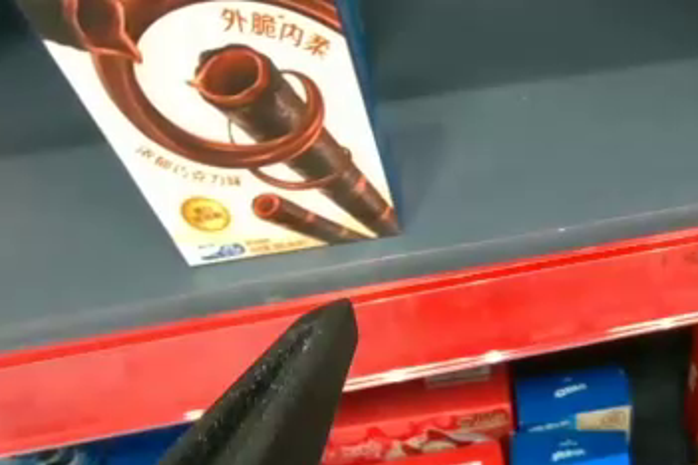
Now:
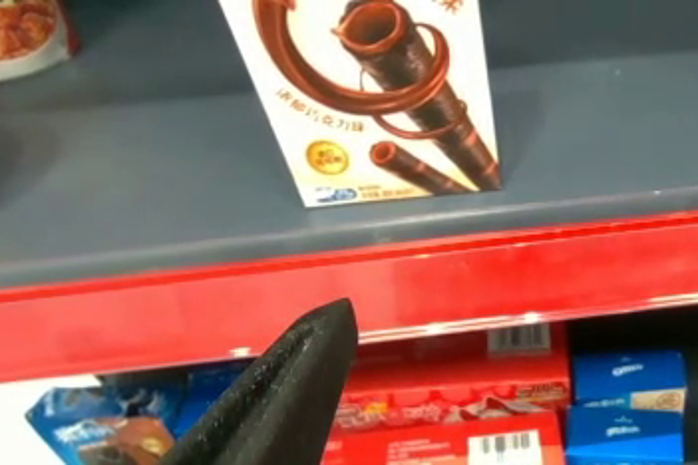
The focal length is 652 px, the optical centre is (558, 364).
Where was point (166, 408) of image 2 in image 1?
out of view
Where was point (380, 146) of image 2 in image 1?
[262, 198]
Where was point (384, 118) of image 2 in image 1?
[262, 170]
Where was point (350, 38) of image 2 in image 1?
[210, 90]
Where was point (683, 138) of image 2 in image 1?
[591, 165]
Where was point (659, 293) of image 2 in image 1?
[580, 329]
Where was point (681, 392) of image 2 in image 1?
[625, 409]
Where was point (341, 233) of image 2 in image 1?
[234, 292]
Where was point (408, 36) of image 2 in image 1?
[275, 84]
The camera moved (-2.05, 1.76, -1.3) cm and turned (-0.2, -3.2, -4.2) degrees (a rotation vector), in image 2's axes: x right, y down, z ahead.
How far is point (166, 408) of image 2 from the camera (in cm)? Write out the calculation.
Match in image 1: out of view, so can't triangulate
Depth ~ 61.0 cm
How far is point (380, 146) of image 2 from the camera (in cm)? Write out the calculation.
Match in image 1: (262, 198)
Lens distortion: small
With the camera's turn undone = (262, 198) rotated by (0.2, 3.2, 4.2) degrees = (317, 180)
Shift in x = 317 - 380 = -63 px
Pixels from centre = 317 - 558 = -241 px
Depth = (focal length * move right - pixels from centre * move ahead) / shift = (652 * (-2.05) - (-241) * (-1.3)) / (-63) = (-1336.6 - 313.3) / (-63) = -1649.9 / (-63) = 26.2 cm
